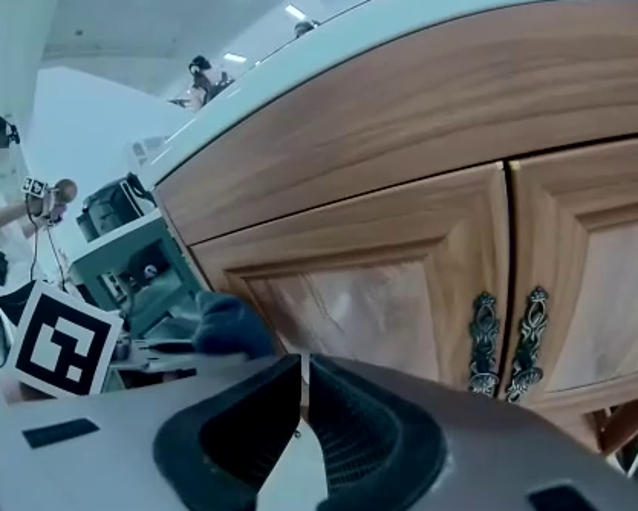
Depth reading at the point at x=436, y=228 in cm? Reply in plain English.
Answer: From the viewpoint of this photo, the point at x=436, y=228 is 12.6 centimeters away.
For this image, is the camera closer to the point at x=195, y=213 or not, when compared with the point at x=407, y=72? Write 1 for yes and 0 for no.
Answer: 0
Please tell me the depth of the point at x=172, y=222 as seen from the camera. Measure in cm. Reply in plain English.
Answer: The point at x=172, y=222 lies at roughly 21.7 centimeters from the camera.
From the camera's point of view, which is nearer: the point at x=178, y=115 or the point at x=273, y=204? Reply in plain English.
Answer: Looking at the point at x=178, y=115 and the point at x=273, y=204, the camera sits closer to the point at x=273, y=204.
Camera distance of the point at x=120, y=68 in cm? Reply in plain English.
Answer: The point at x=120, y=68 has a depth from the camera of 285.7 centimeters.
